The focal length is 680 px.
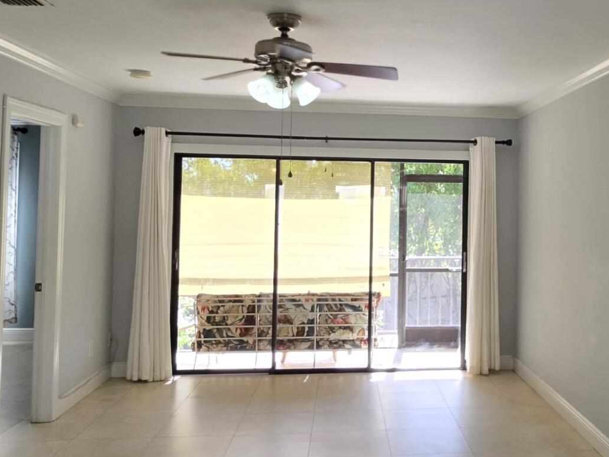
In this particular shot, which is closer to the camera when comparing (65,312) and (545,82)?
(545,82)

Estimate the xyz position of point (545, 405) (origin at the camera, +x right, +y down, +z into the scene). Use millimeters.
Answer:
(1916, 1387, 5091)

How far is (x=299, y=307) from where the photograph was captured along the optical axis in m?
6.51

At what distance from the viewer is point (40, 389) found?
5.27 metres

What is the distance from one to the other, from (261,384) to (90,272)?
166cm

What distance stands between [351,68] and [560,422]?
3079 mm

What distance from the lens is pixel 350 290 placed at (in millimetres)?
6440

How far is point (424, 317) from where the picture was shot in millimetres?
6464

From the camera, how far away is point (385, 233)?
6.35 metres

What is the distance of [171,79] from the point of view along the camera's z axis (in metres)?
5.27

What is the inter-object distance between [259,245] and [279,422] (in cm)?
189

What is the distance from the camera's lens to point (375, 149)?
615 cm

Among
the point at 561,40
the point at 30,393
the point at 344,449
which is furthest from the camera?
the point at 30,393

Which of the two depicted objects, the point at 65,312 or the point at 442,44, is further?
the point at 65,312

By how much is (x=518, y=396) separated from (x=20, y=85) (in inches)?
165

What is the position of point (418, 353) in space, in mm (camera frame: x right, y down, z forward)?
(1161, 1200, 6516)

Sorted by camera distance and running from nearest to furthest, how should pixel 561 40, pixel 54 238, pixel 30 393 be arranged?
pixel 561 40, pixel 54 238, pixel 30 393

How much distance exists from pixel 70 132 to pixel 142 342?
76.3 inches

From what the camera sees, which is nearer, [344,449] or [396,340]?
[344,449]

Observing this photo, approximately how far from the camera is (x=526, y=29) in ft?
10.5

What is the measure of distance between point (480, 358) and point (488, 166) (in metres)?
1.78

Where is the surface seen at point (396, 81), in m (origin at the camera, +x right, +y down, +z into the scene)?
(0.68, -1.03, 4.65)

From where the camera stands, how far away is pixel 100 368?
6.23 metres
